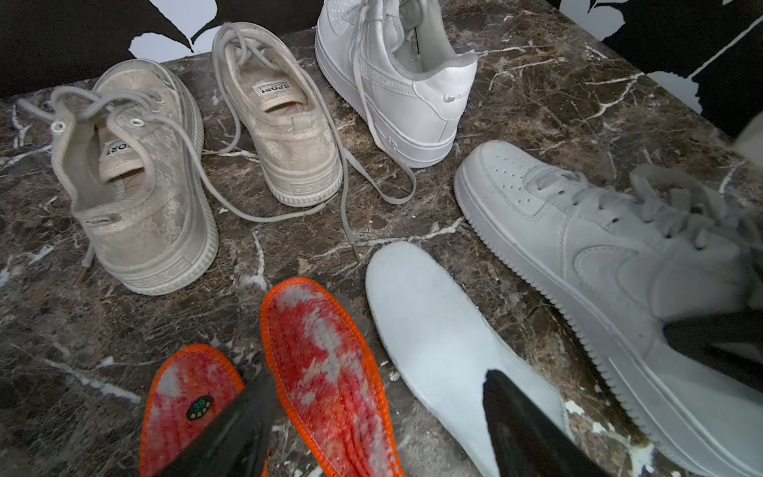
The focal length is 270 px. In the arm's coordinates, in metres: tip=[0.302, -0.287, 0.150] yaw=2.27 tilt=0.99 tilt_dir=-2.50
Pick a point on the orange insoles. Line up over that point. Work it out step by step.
Orange insoles: pixel (326, 371)
Going straight down, the gripper lands at: (361, 389)
Gap right in the image ≈ -0.027 m
Gap up in the image ≈ 0.011 m
Image right, in the arm's axes = (cos(yaw), sin(yaw)) = (cos(2.27), sin(2.27)) = (-0.644, 0.765)
Image up, in the arm's axes = (-sin(yaw), cos(yaw)) = (-0.765, -0.644)
Move = gap right × image right + gap up × image up = -0.027 × (-0.644, 0.765) + 0.011 × (-0.765, -0.644) = (0.009, -0.028) m
New position = tip + move = (0.302, -0.287) + (0.009, -0.028) = (0.311, -0.315) m
Distance to move = √(0.009² + (-0.028)²) = 0.029 m
Already lined up (within 0.02 m)? 0.029 ≥ 0.02, so no
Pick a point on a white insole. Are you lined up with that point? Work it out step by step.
White insole: pixel (433, 330)
Going straight down, the gripper lands at: (361, 389)
Gap right in the image ≈ 0.058 m
Gap up in the image ≈ 0.039 m
Image right, in the arm's axes = (cos(yaw), sin(yaw)) = (cos(2.27), sin(2.27)) = (-0.644, 0.765)
Image up, in the arm's axes = (-sin(yaw), cos(yaw)) = (-0.765, -0.644)
Move = gap right × image right + gap up × image up = 0.058 × (-0.644, 0.765) + 0.039 × (-0.765, -0.644) = (-0.067, 0.019) m
New position = tip + move = (0.302, -0.287) + (-0.067, 0.019) = (0.235, -0.268) m
Distance to move = √((-0.067)² + 0.019²) = 0.070 m
Lined up (within 0.02 m)? 0.070 ≥ 0.02, so no
